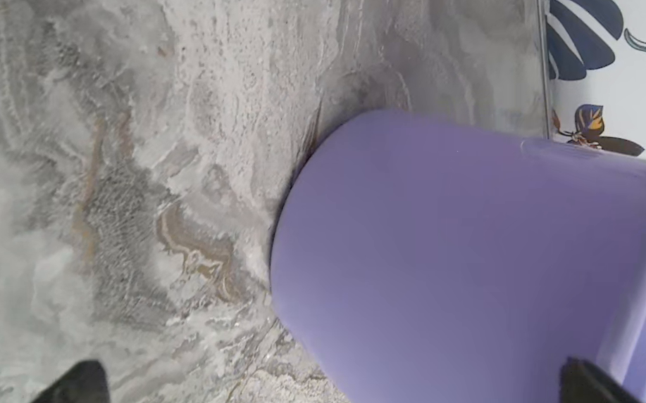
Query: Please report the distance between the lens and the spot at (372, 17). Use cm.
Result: 26.8 centimetres
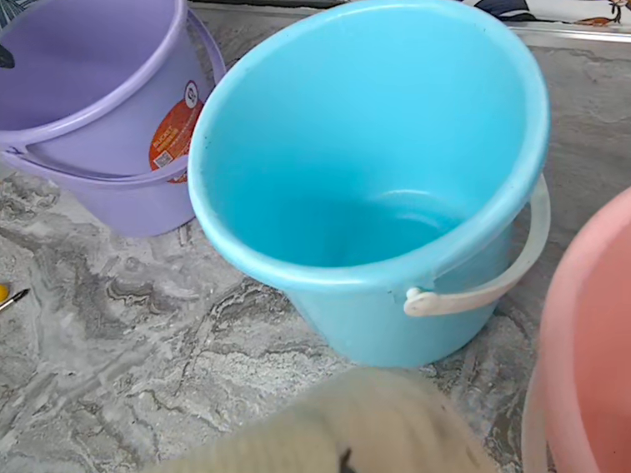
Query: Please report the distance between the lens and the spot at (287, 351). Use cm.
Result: 48.0 centimetres
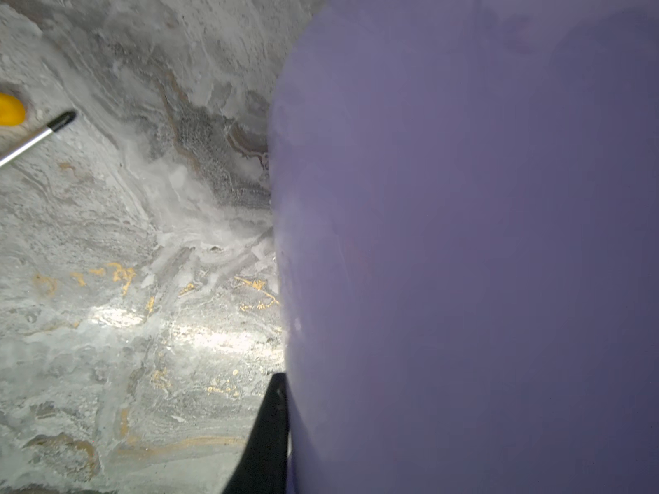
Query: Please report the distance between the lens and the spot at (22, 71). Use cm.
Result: 12.4 centimetres
